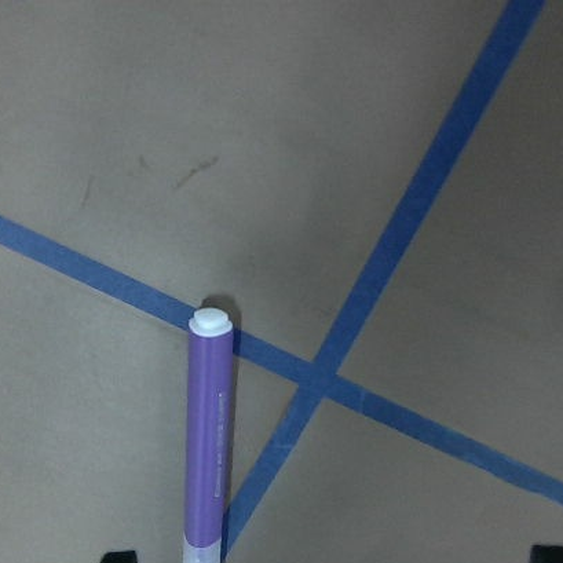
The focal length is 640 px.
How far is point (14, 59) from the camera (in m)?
0.203
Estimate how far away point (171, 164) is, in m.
0.213
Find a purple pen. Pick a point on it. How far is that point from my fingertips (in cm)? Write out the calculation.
Where the fingertips would meet: pixel (329, 561), depth ~ 16.0 cm
Purple pen: pixel (211, 337), depth ~ 22.1 cm
Forward = object depth - fingertip depth = 22.1 - 16.0 = 6.1 cm
Right of the fingertips ~ -3.6 cm
Down from the fingertips ~ -5.6 cm
Straight-line distance = sqrt(forward**2 + right**2 + down**2) = sqrt(6.1**2 + (-3.6)**2 + (-5.6)**2) = 9.0 cm
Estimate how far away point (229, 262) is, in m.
0.225
